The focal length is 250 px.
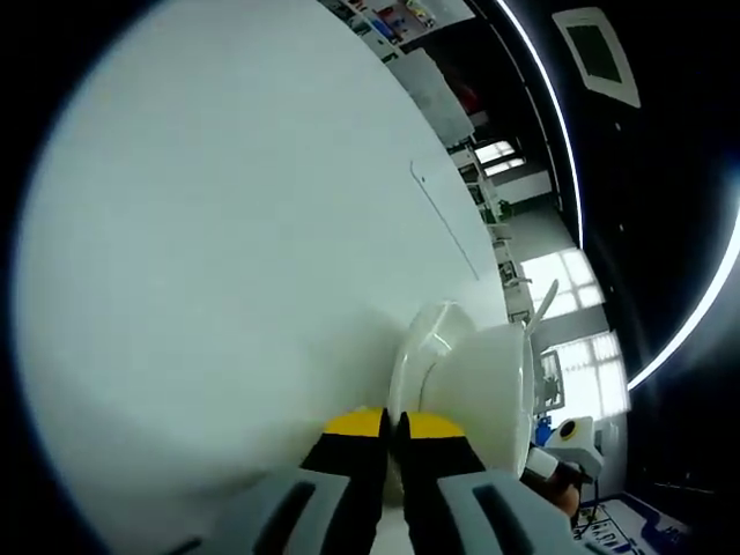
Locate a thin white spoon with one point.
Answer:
(544, 303)

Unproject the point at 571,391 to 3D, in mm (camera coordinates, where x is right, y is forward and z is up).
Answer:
(3078, 3058, -1547)

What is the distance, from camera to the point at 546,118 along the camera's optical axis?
287.1 cm

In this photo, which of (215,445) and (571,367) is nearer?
(215,445)

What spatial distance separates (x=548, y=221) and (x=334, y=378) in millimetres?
6239

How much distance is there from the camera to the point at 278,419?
8.9 centimetres

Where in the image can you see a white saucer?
(419, 347)

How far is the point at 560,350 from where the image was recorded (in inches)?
138.50

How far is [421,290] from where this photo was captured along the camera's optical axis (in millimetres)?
241

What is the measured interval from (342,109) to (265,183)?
17.3cm

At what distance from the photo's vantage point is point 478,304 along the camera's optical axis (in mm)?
445

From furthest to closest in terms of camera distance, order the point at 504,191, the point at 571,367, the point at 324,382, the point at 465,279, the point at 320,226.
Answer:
the point at 504,191, the point at 571,367, the point at 465,279, the point at 320,226, the point at 324,382

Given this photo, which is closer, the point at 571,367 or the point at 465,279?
the point at 465,279

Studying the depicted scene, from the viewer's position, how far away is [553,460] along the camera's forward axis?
13.4 cm

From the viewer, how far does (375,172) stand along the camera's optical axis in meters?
0.225

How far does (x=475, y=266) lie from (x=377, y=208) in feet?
1.231

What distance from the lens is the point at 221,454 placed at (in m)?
0.062

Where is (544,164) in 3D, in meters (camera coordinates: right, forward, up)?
(3.668, 4.279, 3.199)

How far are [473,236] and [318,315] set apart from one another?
0.584m
